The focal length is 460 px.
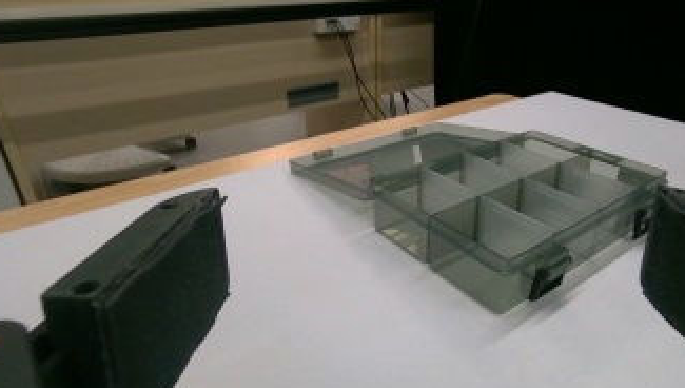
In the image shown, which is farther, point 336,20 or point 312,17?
point 336,20

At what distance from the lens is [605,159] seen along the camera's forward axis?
368 mm

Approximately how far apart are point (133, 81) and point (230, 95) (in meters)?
0.276

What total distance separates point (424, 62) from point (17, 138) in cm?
129.6

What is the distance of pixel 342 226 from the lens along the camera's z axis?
0.360m

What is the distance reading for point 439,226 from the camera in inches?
11.02

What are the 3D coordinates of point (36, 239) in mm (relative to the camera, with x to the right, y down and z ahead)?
(-228, 34, 365)

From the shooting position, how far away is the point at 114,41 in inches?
49.22

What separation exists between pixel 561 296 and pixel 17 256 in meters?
0.372

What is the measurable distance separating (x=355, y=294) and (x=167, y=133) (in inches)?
49.92

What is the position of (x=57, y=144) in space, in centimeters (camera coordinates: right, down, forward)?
(-74.7, -13.2, 127.1)

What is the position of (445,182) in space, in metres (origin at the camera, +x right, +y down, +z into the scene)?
(0.077, -0.009, 0.334)

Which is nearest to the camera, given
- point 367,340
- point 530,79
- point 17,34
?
point 367,340

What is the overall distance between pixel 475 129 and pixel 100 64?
1.127 m

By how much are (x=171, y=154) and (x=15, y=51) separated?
3.147 ft

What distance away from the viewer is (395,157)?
479 mm

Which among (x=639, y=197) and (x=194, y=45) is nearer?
(x=639, y=197)

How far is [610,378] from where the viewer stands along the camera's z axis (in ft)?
0.713

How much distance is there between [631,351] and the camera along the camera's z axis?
0.231 m

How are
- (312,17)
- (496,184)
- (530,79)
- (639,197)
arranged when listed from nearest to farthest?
(639,197) < (496,184) < (530,79) < (312,17)

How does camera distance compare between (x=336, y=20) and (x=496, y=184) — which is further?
(x=336, y=20)

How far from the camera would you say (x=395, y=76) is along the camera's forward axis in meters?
1.699

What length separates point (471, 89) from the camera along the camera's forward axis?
1.358 metres
